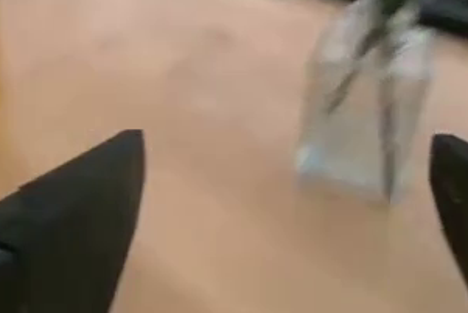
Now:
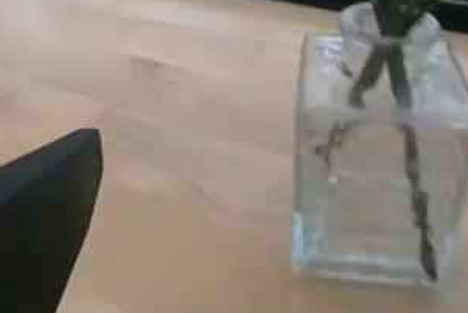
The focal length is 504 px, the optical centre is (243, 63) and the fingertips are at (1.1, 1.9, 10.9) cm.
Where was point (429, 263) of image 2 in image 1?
[388, 185]
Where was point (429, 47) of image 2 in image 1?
[410, 28]
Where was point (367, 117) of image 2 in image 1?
[357, 74]
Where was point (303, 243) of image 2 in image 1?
[304, 159]
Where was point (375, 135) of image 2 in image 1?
[359, 82]
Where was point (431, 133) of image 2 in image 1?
[397, 86]
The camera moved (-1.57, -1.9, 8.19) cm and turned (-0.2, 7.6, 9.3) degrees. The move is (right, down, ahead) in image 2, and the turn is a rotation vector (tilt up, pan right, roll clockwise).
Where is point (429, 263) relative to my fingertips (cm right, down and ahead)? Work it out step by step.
Match in image 1: (388, 185)
Lens distortion: small
Corrected for the turn = (388, 185) rotated by (0.2, -7.6, -9.3) degrees = (335, 160)
Disparity in y = 160 - 263 = -103 px
Pixels from centre = 160 - 63 = 97 px
Depth = (focal length * move down - pixels from centre * move ahead) / disparity = (504 * (-1.9) - 97 * 8.19) / (-103) = (-957.6 - 794.43) / (-103) = -1752.03 / (-103) = 17.0 cm
Right of the camera = (x - centre x) * depth / focal length = (429 - 243) * 17.0 / 504 = 6.3 cm
Down from the camera = (y - centre y) * depth / focal length = (263 - 63) * 17.0 / 504 = 6.7 cm
Offset = (right, down, depth) - fingertips = (6.3, 6.7, 17.0) - (1.1, 1.9, 10.9) = (5.2, 4.8, 6.1) cm
Between the fingers? no
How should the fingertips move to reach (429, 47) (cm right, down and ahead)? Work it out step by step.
Match in image 1: (410, 28)
Lens distortion: small
Corrected for the turn = (410, 28) rotated by (0.2, -7.6, -9.3) degrees = (331, 7)
Disparity in x = 331 - 429 = -98 px
Pixels from centre = 331 - 243 = 88 px
Depth = (focal length * move right - pixels from centre * move ahead) / disparity = (504 * (-1.57) - 88 * 8.19) / (-98) = (-791.28 - 720.72) / (-98) = -1512 / (-98) = 15.4 cm
Right of the camera = (x - centre x) * depth / focal length = (429 - 243) * 15.4 / 504 = 5.7 cm
Down from the camera = (y - centre y) * depth / focal length = (47 - 63) * 15.4 / 504 = -0.5 cm
Offset = (right, down, depth) - fingertips = (5.7, -0.5, 15.4) - (1.1, 1.9, 10.9) = (4.6, -2.4, 4.5) cm
Between the fingers? no
